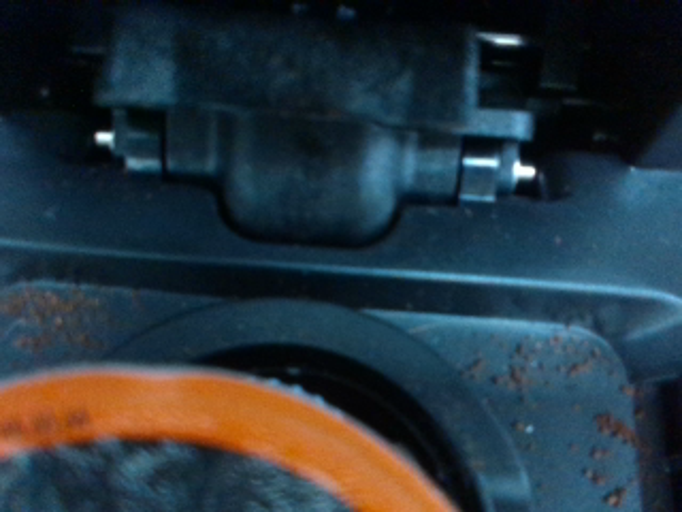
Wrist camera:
[request] What depth does the camera see the spot at pixel column 621, row 478 at? Tell me briefly.
[reply] It's about 80 mm away.
[request] What depth does the camera see the spot at pixel column 224, row 129 at? Tell me briefly.
[reply] It's about 80 mm away.
[request] What depth does the camera see the spot at pixel column 538, row 188 at? Tell me briefly.
[reply] It's about 88 mm away.
[request] What depth does the camera see the spot at pixel column 518, row 212 at? Tell me briefly.
[reply] It's about 84 mm away.
[request] What depth does the camera see the spot at pixel column 77, row 45 at? Tell me briefly.
[reply] It's about 93 mm away.
[request] What depth does the camera see the spot at pixel column 359, row 214 at? Tell me briefly.
[reply] It's about 80 mm away.
[request] Please give distance of the spot at pixel column 621, row 478 from the spot at pixel column 538, row 188. Tell me briefly.
[reply] I get 38 mm.
